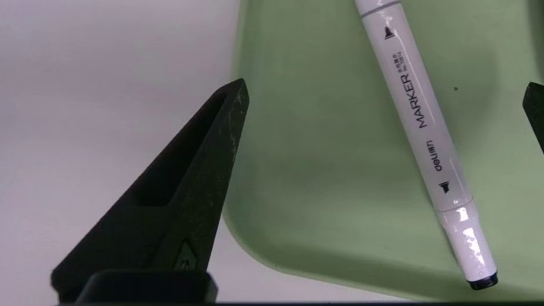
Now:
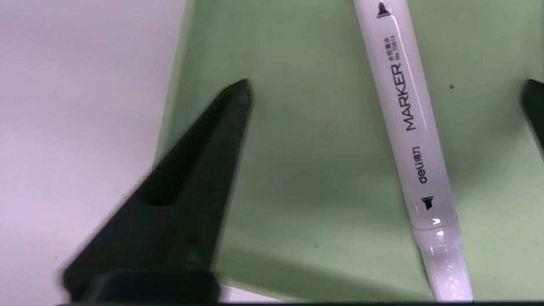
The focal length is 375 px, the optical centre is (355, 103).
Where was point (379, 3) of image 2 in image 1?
[385, 28]
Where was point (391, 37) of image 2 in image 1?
[398, 53]
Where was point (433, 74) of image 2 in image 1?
[438, 79]
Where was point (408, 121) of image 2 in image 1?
[420, 120]
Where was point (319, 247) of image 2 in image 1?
[358, 236]
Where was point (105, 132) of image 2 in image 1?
hidden
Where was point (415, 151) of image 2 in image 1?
[429, 144]
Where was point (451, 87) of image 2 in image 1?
[455, 88]
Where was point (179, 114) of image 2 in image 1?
hidden
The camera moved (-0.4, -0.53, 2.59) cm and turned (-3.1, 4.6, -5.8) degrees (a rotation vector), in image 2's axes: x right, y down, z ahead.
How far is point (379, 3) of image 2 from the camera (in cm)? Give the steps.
In image 1: (385, 28)
Lens distortion: small
Without the rotation = (385, 28) rotated by (3.1, -4.6, 5.8) degrees = (364, 9)
Disparity in x = 364 - 379 = -15 px
Pixels from centre = 364 - 355 = 9 px
Depth = (focal length * move right - pixels from centre * move ahead) / disparity = (375 * (-0.4) - 9 * 2.59) / (-15) = (-150 - 23.31) / (-15) = -173.31 / (-15) = 11.6 cm
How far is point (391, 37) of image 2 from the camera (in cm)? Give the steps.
In image 1: (398, 53)
Lens distortion: small
Without the rotation = (398, 53) rotated by (3.1, -4.6, 5.8) degrees = (374, 36)
Disparity in x = 374 - 391 = -17 px
Pixels from centre = 374 - 355 = 19 px
Depth = (focal length * move right - pixels from centre * move ahead) / disparity = (375 * (-0.4) - 19 * 2.59) / (-17) = (-150 - 49.21) / (-17) = -199.21 / (-17) = 11.7 cm
